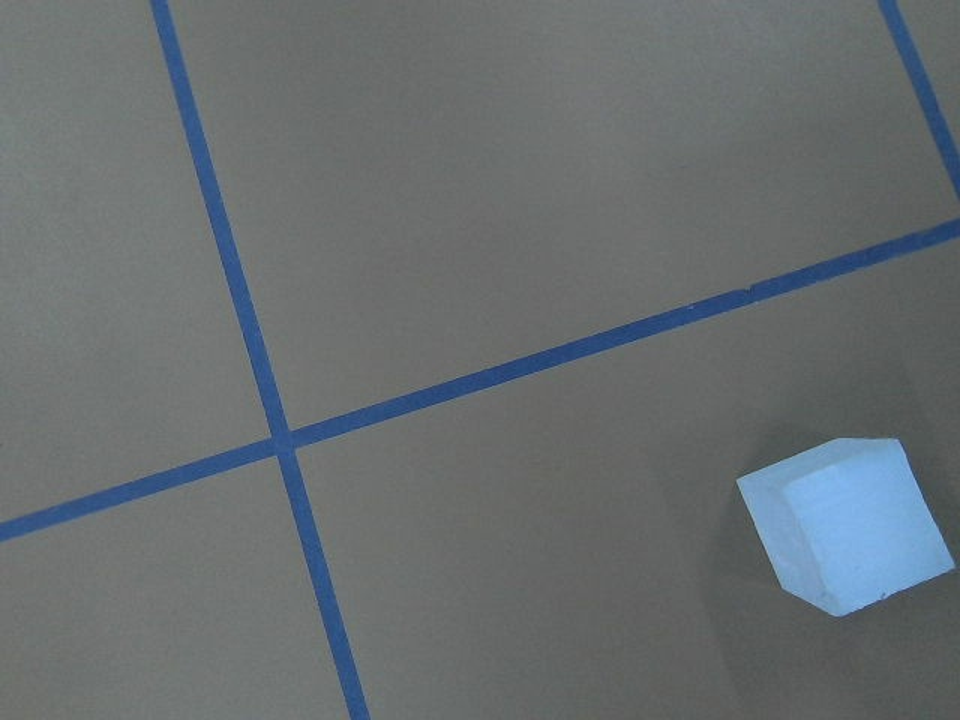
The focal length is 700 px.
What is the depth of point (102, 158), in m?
0.400
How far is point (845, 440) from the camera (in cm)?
36.1
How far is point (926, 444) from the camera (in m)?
0.377
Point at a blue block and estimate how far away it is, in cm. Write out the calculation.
Location: (848, 531)
Edge pixels: (770, 556), (918, 492)
Size in pixels = √((918 − 770)² + (556 − 492)²) = 161 px
Actual size ≈ 7.8 cm
Distance = focal length × actual size ÷ size in pixels = 700 × 7.8 ÷ 161 = 33.9 cm
